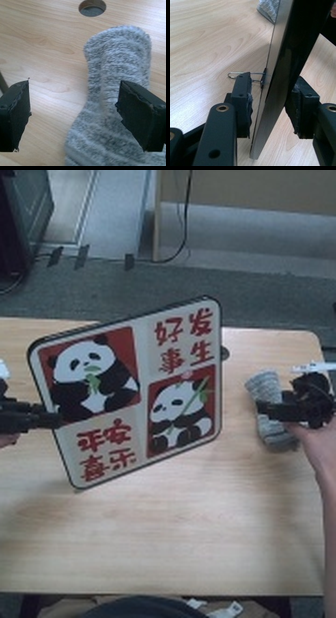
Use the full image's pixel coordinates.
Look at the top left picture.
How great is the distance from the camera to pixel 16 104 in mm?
70

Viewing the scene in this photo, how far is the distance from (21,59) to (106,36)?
0.475 ft

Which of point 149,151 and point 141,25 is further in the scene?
point 141,25

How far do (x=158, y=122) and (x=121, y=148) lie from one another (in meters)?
0.06

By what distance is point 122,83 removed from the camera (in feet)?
0.32

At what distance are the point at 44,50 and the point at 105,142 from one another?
0.17 meters

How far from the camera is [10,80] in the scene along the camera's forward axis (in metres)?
0.21

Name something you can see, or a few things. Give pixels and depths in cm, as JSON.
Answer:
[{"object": "grey sock", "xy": [113, 114], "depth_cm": 12.5}]

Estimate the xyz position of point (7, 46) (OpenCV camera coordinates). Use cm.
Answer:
(-12.9, -6.3, 24.4)

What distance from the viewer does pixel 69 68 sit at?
8.68 inches

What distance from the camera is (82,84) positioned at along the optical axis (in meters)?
0.21

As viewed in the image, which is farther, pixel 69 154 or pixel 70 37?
pixel 70 37

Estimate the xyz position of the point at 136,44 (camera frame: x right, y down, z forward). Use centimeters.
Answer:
(4.8, -3.5, 14.5)

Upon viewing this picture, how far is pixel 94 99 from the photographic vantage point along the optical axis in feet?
0.57

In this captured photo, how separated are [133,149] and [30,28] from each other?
0.798 ft

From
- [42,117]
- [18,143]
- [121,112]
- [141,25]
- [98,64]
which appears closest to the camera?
[18,143]

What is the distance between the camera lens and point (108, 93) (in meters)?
0.14

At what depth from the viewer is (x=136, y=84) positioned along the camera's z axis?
95 millimetres
